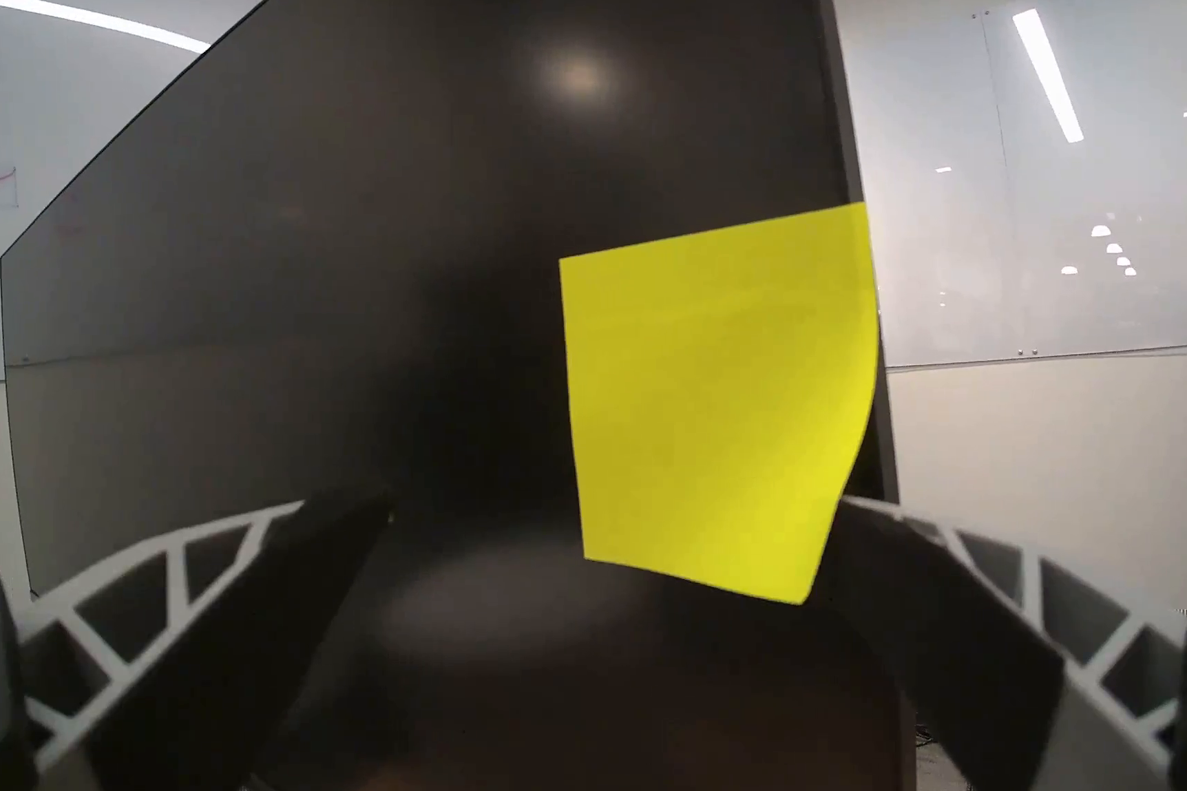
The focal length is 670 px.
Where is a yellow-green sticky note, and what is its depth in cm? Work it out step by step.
Location: (710, 405)
Edge pixels: (714, 230), (740, 593)
Size in pixels = √((740 - 714)² + (593 - 230)²) = 364 px
True size ≈ 7.6 cm
Depth = focal length · true size / size in pixels = 670 · 7.6 / 364 = 14.0 cm
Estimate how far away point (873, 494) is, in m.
0.125
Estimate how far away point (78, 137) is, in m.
1.446
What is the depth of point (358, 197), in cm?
21.7
